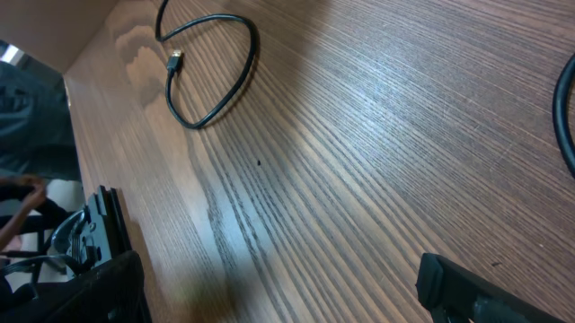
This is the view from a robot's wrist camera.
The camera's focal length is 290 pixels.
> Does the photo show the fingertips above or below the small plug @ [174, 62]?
below
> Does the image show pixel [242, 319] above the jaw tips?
no
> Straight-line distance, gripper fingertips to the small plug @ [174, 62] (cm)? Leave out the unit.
34.0
